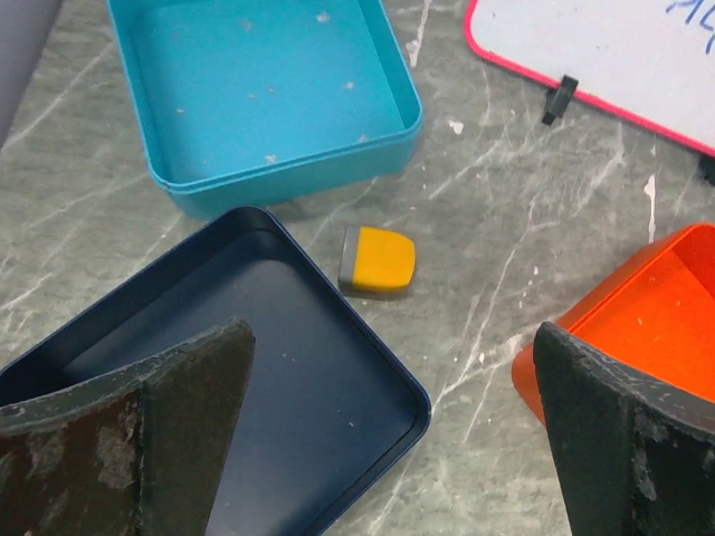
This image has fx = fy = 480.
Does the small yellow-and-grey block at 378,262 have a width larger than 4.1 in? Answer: No
